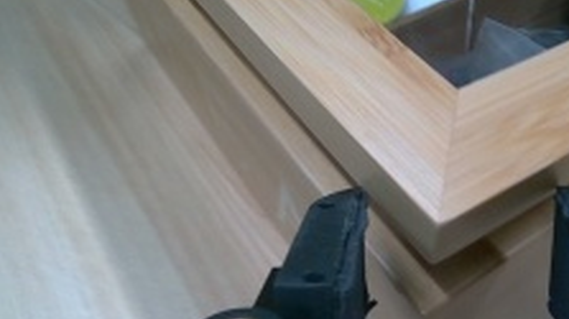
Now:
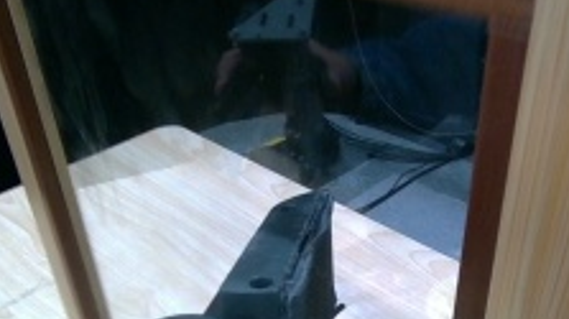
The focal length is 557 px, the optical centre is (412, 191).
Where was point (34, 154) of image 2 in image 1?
out of view
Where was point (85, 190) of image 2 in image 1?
out of view
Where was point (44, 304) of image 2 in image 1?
out of view
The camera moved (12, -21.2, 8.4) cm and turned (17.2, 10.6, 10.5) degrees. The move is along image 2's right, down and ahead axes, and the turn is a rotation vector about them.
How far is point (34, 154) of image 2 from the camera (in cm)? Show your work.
In image 1: out of view, so can't triangulate
Depth by eye ≈ 20.2 cm
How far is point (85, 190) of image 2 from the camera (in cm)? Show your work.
In image 1: out of view, so can't triangulate
Depth by eye ≈ 21.3 cm
